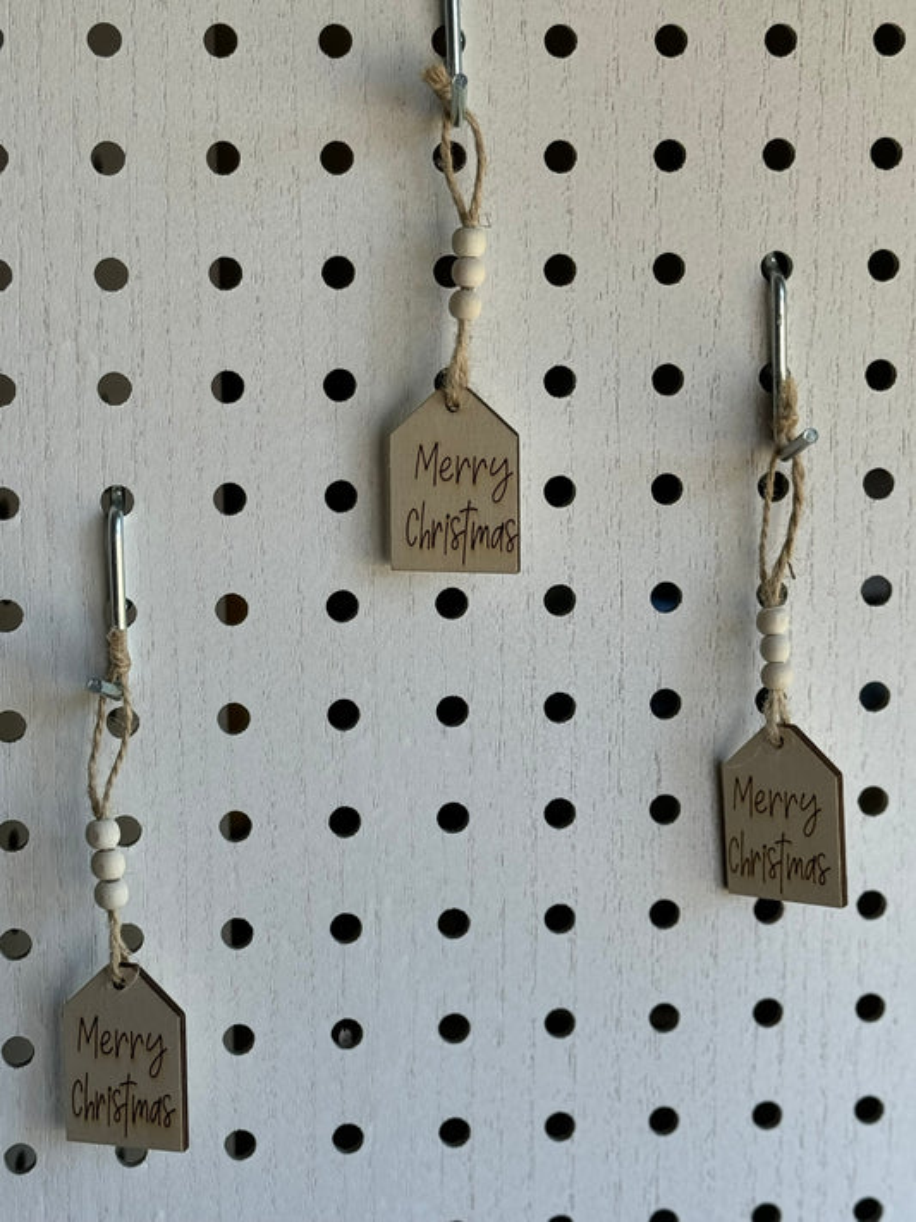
Compute the depth of the wooden tag seen at x=454, y=488 in camera coordinates. Use millimeters. Answer in JSON. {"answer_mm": 458}
For this image, determine the depth of the jute twine seen at x=789, y=542. Use millimeters. Answer in JSON. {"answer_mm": 477}
Please tell me the depth of the metal hook seen at x=781, y=354 as seen from the camera. Use millimeters. Answer in JSON. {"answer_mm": 476}
What's the camera's distance to the spot at x=799, y=636 (millimeters)? Answer in JSON. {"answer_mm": 487}
Estimate the camera's range to the spot at x=899, y=507. Use millimeters. Answer in JSON. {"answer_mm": 489}
How much distance separates the camera from the spot at x=317, y=50 (millimeters)? Answer in JSON. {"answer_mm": 461}
What's the z-distance of the spot at x=243, y=442 from the camera (millimeters)? Answer in JSON. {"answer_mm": 464}
how far apart the spot at x=899, y=507 and the spot at x=317, y=50
Use millimeters. Answer in JSON. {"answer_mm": 174}
